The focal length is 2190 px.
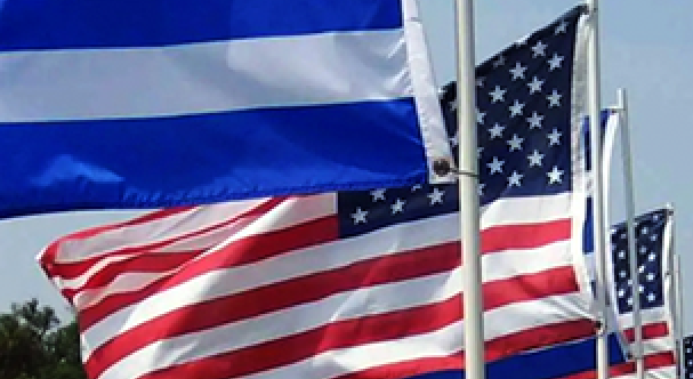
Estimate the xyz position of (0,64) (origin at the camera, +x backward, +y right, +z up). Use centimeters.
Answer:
(-823, -130, 47)

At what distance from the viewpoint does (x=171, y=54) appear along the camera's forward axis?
8.32 m

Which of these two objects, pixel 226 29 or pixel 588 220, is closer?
pixel 226 29

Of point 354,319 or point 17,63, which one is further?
point 354,319

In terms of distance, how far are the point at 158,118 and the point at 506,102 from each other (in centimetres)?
449

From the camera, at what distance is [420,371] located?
37.5 feet

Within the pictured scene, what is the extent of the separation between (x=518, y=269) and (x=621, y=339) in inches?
203

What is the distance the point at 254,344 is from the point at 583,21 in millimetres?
3270

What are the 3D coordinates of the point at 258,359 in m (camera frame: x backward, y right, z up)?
(-11.24, -0.45, -0.87)

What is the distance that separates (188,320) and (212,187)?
3.18 metres

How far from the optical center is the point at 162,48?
27.3 ft

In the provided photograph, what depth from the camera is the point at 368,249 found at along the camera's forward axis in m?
11.3

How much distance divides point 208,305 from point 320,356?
25.4 inches

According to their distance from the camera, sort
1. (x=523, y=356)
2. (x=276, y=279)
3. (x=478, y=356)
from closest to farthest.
(x=478, y=356) → (x=276, y=279) → (x=523, y=356)

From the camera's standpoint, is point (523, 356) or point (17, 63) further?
point (523, 356)

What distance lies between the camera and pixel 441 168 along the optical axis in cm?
815

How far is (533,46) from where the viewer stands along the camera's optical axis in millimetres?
12627

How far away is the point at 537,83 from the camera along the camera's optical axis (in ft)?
41.0

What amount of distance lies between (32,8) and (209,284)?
323 cm

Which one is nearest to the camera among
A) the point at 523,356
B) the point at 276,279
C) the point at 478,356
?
the point at 478,356

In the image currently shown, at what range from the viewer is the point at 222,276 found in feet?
37.0

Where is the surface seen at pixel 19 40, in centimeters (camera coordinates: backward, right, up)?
(-824, -123, 56)

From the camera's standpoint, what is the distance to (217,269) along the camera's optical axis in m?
11.3
